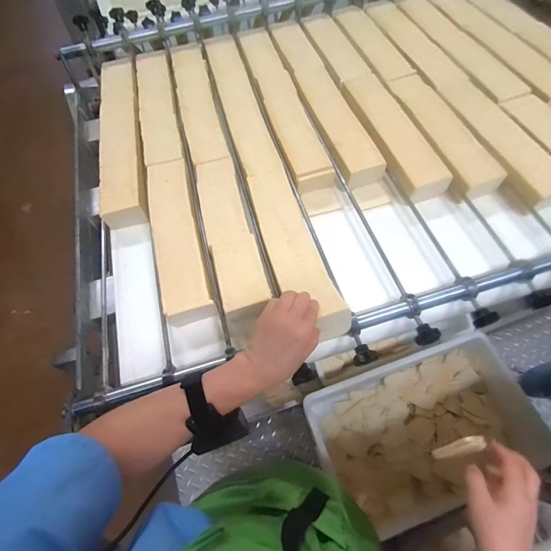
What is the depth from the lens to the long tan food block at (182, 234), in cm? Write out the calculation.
Opposite edges: (159, 163), (193, 322)
True size across the view ~ 30.0 cm
Apparent size = sqrt((193 - 159)**2 + (322 - 163)**2) = 163 px
Focal length ~ 330 px
Distance from the camera = focal length * true size / apparent size = 330 * 30.0 / 163 = 60.7 cm
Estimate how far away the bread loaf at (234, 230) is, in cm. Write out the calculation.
Opposite edges: (213, 160), (252, 318)
True size across the view ~ 29.7 cm
Apparent size = sqrt((252 - 213)**2 + (318 - 160)**2) = 163 px
Distance from the camera = focal length * true size / apparent size = 330 * 29.7 / 163 = 60.1 cm
